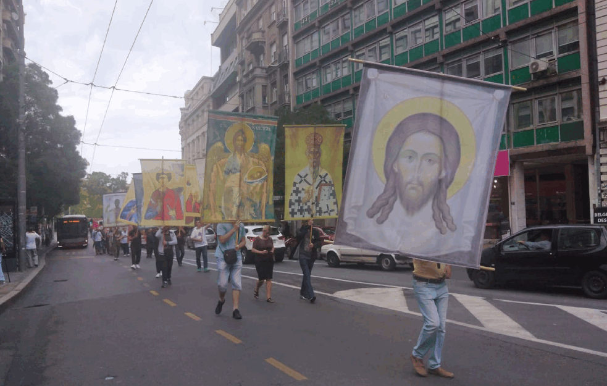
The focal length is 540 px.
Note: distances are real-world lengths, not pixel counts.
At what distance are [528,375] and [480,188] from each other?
210cm

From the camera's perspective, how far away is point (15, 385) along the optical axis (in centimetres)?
577

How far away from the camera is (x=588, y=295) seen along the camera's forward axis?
11.0m

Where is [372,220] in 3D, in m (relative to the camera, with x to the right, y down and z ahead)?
(0.69, 0.28, 5.40)

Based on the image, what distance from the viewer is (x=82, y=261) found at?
95.6 feet

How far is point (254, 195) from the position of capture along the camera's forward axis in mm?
9680

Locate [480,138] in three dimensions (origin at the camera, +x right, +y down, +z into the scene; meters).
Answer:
(1.73, -0.53, 5.29)

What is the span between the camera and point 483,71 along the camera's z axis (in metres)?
25.8

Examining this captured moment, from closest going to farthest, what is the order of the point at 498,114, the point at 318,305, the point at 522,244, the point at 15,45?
the point at 498,114, the point at 318,305, the point at 522,244, the point at 15,45

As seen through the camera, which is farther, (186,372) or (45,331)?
(45,331)

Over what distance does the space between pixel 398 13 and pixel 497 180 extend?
38.2 ft

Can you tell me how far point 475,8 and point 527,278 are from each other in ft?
58.9

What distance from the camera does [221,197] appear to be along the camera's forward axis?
30.6 ft

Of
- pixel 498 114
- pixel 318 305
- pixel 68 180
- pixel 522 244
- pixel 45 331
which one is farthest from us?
pixel 68 180

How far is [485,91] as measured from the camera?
532 centimetres

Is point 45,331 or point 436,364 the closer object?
point 436,364

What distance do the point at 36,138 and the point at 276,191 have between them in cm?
1695

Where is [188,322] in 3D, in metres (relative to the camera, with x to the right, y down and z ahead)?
(-1.91, 2.16, 8.97)

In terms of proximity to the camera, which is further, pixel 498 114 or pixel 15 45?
pixel 15 45

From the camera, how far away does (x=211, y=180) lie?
9.40m

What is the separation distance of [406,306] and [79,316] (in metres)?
6.16

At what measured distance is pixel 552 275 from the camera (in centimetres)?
1163

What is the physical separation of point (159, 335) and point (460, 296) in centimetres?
642
